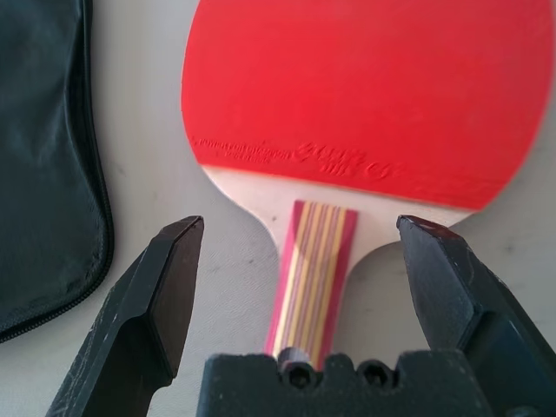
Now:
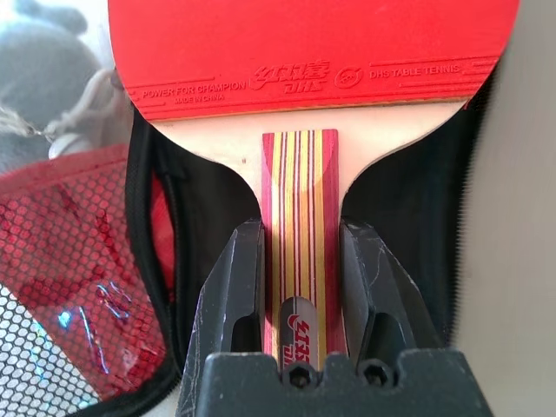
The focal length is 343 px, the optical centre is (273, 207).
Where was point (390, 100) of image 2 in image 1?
moved
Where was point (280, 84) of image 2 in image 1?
moved
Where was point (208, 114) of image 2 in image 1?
moved
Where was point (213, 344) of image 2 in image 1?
on the gripper
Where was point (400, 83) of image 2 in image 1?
moved
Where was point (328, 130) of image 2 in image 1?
moved
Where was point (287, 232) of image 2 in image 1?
moved
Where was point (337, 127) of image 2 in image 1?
moved
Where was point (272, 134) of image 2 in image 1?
moved
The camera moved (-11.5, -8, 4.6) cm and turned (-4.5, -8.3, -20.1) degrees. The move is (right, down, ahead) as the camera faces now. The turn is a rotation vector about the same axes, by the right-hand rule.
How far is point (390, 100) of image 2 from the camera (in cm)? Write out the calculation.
Match in image 1: it moved, so can't triangulate
Depth ≈ 10.5 cm
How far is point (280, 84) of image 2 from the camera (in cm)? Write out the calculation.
Match in image 1: it moved, so can't triangulate
Depth ≈ 10.9 cm
